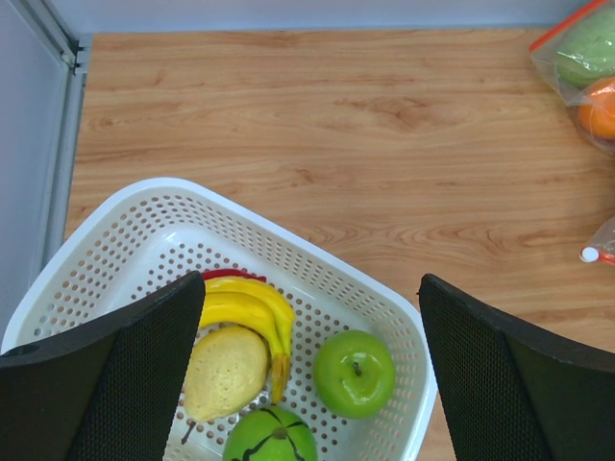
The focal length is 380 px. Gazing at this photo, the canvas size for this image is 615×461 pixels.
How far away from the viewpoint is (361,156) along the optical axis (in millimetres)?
489

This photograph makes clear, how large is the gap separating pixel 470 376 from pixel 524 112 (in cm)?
53.7

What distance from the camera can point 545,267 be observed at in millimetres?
453

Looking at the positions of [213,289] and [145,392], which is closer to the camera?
[145,392]

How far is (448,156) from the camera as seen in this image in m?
0.496

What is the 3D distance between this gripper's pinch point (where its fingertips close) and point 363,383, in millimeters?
222

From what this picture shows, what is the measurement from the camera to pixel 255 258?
0.426m

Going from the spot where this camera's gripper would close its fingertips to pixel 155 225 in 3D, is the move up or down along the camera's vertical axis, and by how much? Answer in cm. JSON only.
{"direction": "up", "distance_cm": 2.9}

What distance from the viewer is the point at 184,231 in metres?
0.433

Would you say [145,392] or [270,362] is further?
[270,362]

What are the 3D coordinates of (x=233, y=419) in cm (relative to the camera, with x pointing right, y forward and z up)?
(-8.1, 37.9, -18.9)

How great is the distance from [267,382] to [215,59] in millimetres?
435

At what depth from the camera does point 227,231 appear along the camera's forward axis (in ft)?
1.338

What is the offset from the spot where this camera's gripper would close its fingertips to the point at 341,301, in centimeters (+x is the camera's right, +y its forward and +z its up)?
(3.1, 25.5, -5.2)

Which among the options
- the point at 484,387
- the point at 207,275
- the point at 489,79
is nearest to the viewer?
the point at 484,387

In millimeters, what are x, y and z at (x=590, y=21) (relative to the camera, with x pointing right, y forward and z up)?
(347, 466, 266)

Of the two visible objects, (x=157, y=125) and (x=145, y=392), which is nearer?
(x=145, y=392)

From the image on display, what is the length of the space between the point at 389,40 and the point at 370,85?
0.091 metres

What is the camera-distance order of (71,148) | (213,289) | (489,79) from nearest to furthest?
(213,289) → (71,148) → (489,79)

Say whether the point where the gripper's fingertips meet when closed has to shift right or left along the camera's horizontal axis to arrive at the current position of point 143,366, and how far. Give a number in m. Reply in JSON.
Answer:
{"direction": "left", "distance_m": 0.043}

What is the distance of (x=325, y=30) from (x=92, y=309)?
0.487 meters

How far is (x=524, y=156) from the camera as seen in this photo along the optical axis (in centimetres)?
50.2

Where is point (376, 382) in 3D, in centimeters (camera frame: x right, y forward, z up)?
(5.6, 33.6, -13.4)

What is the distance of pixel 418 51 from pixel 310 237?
1.092ft

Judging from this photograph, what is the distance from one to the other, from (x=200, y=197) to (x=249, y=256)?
9.3 centimetres

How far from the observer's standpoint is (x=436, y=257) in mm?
450

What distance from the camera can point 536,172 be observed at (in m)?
0.495
